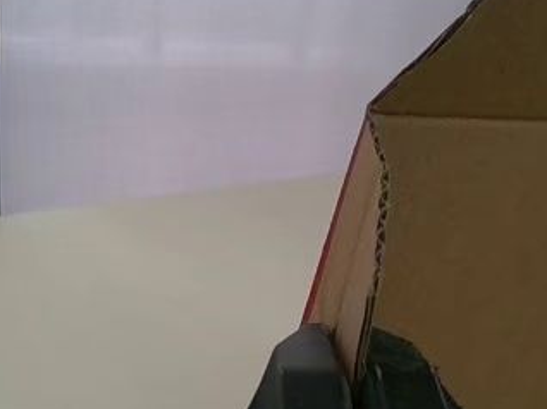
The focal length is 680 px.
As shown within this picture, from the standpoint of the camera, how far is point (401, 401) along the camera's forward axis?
69 millimetres

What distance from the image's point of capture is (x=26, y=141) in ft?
2.303

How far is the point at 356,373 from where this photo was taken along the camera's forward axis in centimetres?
7.4

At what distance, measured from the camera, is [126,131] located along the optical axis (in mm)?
760

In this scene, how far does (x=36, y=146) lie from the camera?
71.0 centimetres

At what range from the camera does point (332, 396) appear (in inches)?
2.73
